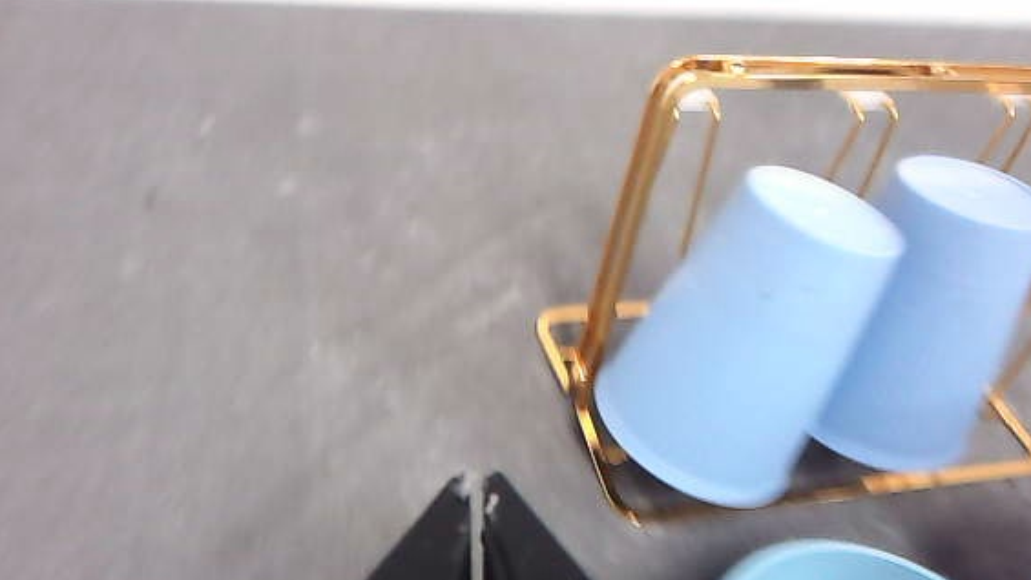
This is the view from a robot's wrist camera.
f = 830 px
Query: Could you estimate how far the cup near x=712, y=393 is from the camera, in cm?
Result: Depth: 29.6 cm.
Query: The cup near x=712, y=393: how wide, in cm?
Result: My estimate is 6.8 cm.
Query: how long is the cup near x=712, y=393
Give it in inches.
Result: It's 4.9 in long.
